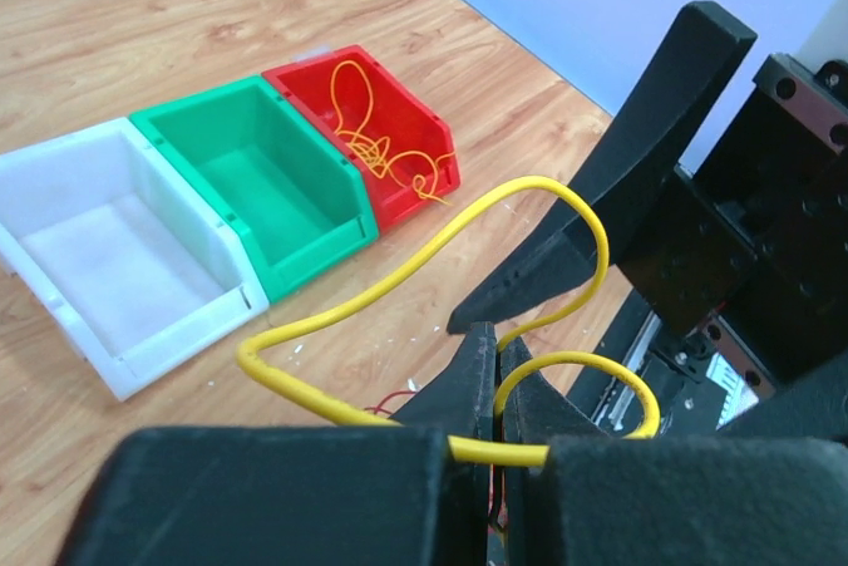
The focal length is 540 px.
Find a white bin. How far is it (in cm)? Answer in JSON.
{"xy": [126, 255], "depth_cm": 44.2}
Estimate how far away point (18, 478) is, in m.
0.345
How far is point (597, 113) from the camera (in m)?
0.816
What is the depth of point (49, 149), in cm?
38.6
